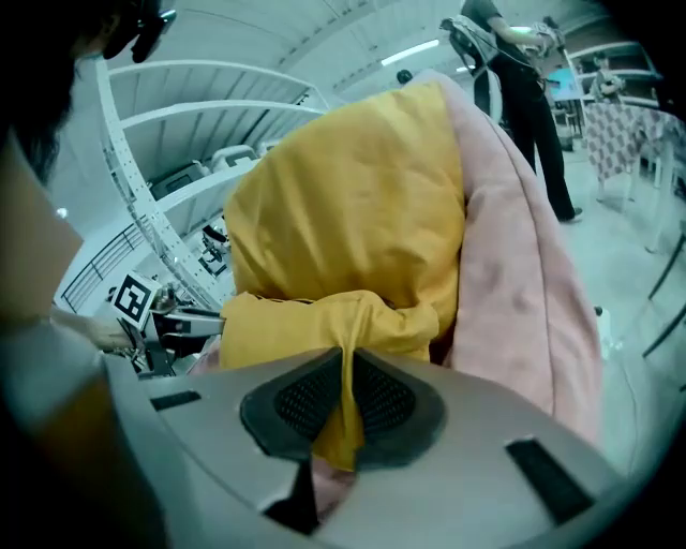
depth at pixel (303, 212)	21.0 cm
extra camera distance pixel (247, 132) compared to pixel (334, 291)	66.7 cm
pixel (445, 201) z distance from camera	15.1 cm
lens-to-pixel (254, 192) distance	25.7 cm
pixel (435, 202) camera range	15.3 cm
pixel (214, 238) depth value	98.1 cm
